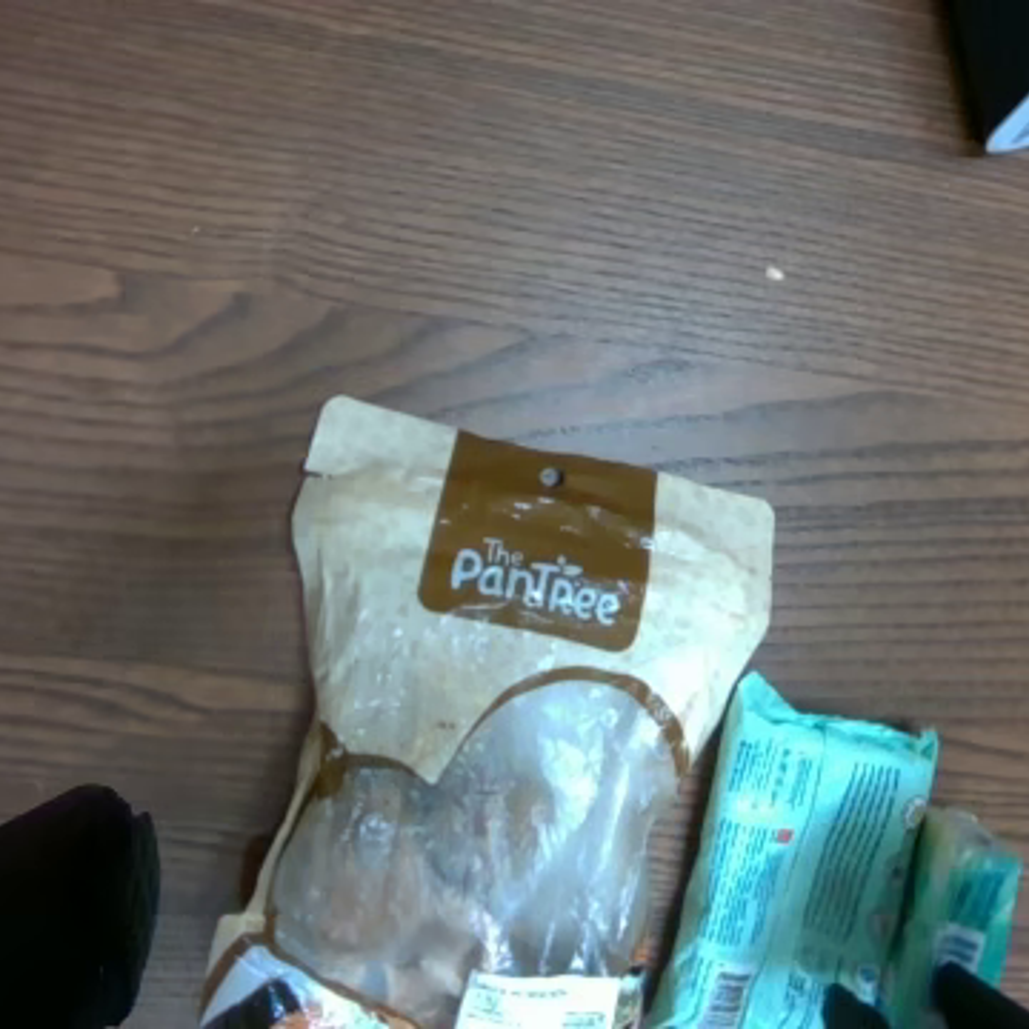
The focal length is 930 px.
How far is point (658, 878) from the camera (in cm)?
32.1
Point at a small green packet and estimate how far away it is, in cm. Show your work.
Pixel: (967, 870)
Endpoints: (907, 914), (1011, 937)
Span in the image = √((1011 − 907)² + (937 − 914)²) = 107 px
Actual span ≈ 3.2 cm
Distance from the camera = focal length × actual span ÷ span in the image = 930 × 3.2 ÷ 107 = 27.8 cm
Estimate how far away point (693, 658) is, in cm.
30.1
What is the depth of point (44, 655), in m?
0.288
